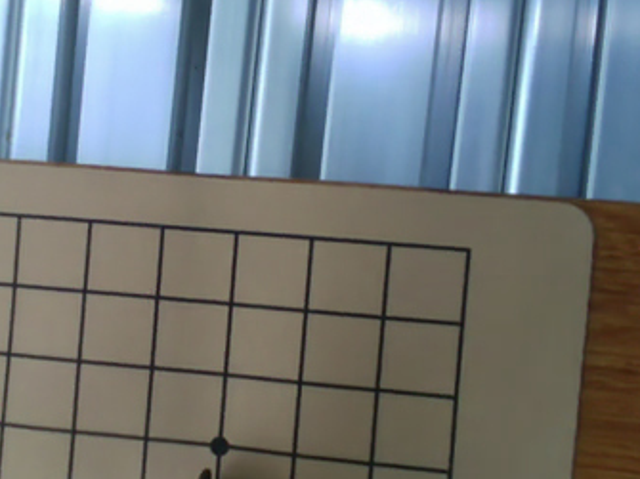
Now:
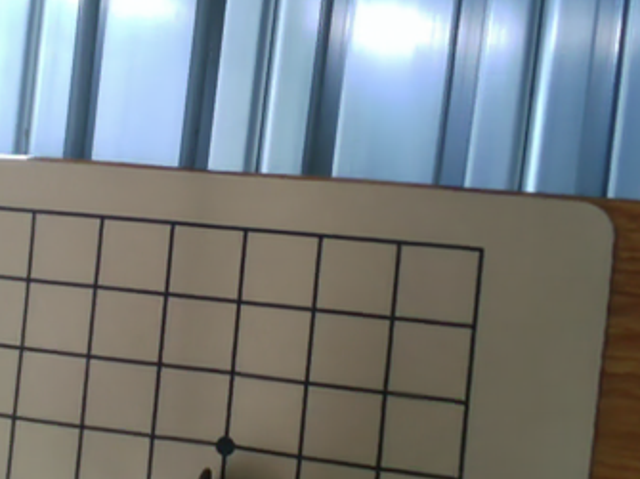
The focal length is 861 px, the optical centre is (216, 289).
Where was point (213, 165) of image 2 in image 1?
[201, 167]
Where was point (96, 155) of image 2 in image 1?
[81, 158]
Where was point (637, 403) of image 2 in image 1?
[615, 395]
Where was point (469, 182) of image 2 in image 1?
[454, 181]
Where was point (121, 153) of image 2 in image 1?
[107, 156]
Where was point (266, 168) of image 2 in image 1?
[255, 170]
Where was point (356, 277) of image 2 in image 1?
[347, 278]
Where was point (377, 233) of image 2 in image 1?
[367, 235]
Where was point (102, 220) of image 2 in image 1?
[90, 224]
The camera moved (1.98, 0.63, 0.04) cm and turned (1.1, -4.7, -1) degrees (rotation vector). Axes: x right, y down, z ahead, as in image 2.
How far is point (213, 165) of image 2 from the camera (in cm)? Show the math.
Match in image 1: (201, 167)
Lens distortion: small
Without the rotation = (201, 167) rotated by (-1.1, 4.7, 1) degrees = (274, 184)
Parallax in x = 274 - 213 = 61 px
Pixels from centre = 274 - 216 = 58 px
Depth = (focal length · move right - pixels from centre · move ahead) / parallax = (861 · 1.98 - 58 · 0.04) / 61 = (1704.78 - 2.32) / 61 = 1702.46 / 61 = 27.9 cm
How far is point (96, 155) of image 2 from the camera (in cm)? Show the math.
Match in image 1: (81, 158)
Lens distortion: small
Without the rotation = (81, 158) rotated by (-1.1, 4.7, 1) degrees = (155, 174)
Parallax in x = 155 - 96 = 59 px
Pixels from centre = 155 - 216 = -61 px
Depth = (focal length · move right - pixels from centre · move ahead) / parallax = (861 · 1.98 - (-61) · 0.04) / 59 = (1704.78 - (-2.44)) / 59 = 1707.22 / 59 = 28.9 cm
